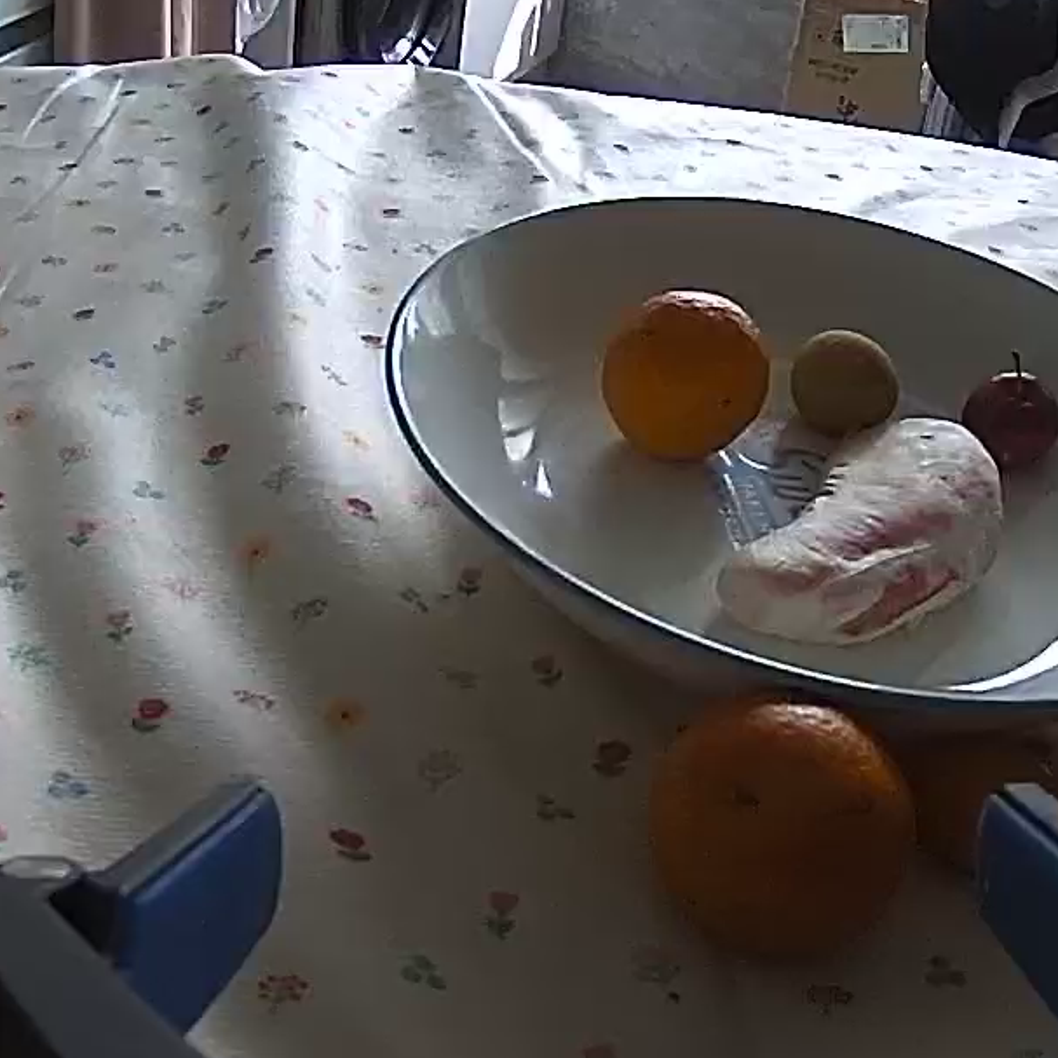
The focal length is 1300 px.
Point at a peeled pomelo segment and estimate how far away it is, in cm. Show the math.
Location: (905, 522)
Edge pixels: (821, 496), (935, 610)
Apparent span = sqrt((935 - 821)^2 + (610 - 496)^2) = 161 px
Real span: about 3.5 cm
Distance = focal length * real span / apparent span = 1300 * 3.5 / 161 = 28.3 cm
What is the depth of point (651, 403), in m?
0.292
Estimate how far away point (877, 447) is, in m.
0.302
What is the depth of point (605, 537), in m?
0.278
